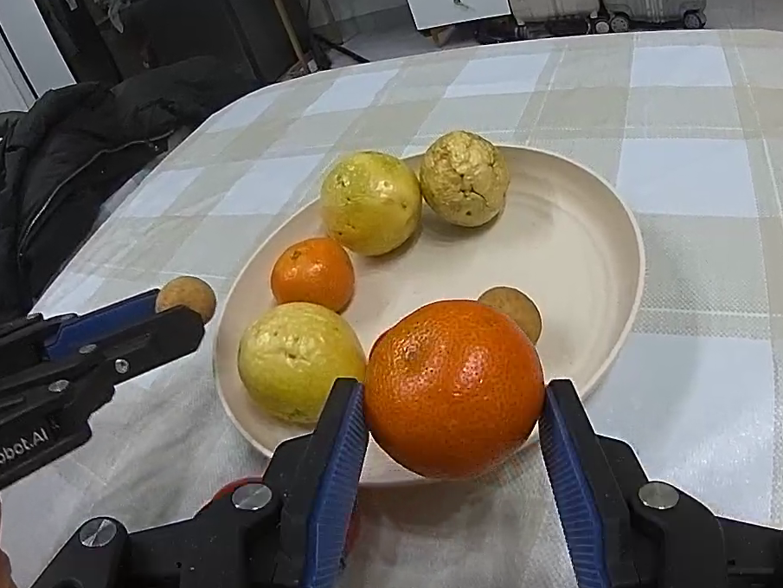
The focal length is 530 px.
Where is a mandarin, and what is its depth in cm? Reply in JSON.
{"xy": [453, 380], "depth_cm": 11.1}
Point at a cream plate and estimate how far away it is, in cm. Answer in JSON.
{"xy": [564, 240], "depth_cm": 26.3}
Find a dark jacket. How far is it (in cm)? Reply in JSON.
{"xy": [83, 138], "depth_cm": 71.4}
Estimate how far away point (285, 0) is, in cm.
214.0
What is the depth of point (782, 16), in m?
1.559
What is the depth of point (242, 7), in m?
1.943
